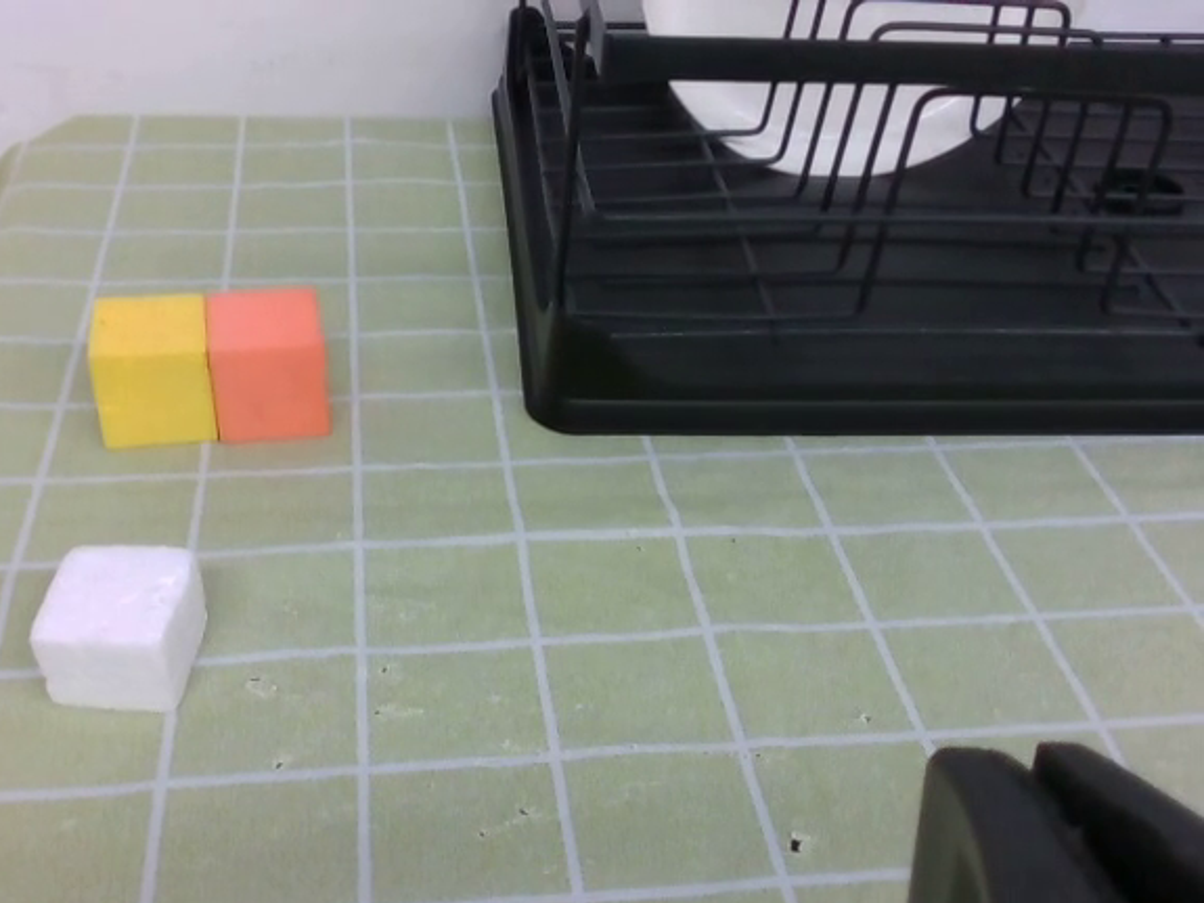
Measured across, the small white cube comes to 4.3 cm.
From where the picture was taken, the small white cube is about 31.9 cm away.
